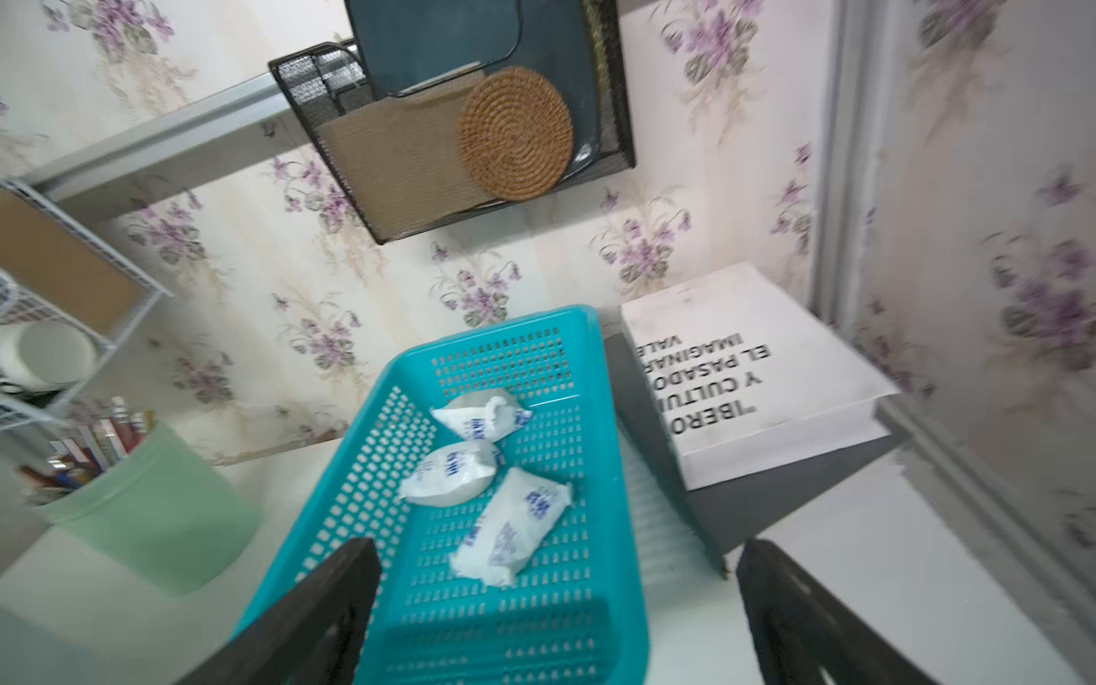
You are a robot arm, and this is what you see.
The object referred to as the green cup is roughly 0.151 m long.
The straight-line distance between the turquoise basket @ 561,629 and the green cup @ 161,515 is 0.410 m.
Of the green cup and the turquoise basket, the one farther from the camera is the green cup.
